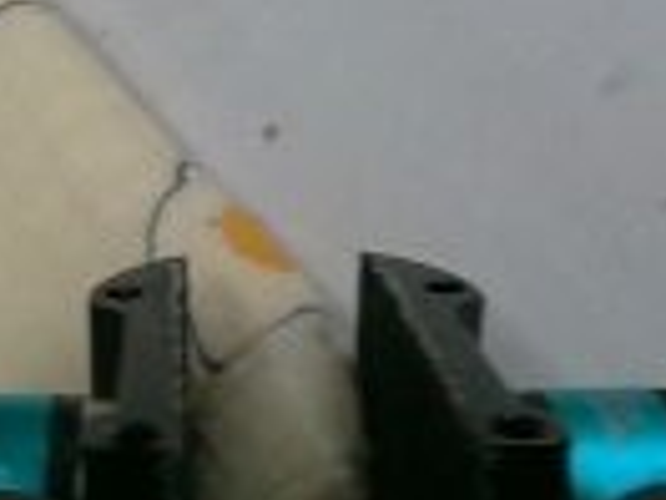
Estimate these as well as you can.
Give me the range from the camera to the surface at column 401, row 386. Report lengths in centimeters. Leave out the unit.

9

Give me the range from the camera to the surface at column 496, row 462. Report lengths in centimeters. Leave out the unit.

7

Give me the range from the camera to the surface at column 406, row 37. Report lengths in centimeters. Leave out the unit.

13

